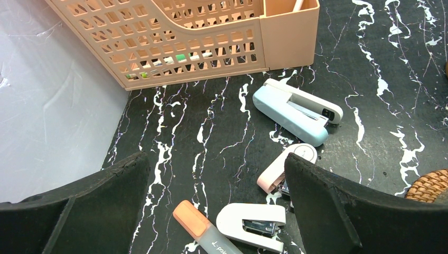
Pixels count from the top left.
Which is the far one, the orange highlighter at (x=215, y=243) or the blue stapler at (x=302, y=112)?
The blue stapler.
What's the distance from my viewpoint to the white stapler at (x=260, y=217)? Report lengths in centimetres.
21.9 cm.
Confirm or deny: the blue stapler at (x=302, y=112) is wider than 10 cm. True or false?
False.
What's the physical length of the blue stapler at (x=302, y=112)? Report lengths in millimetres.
94 mm.
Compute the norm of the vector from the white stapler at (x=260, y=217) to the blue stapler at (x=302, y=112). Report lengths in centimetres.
12.8 cm.
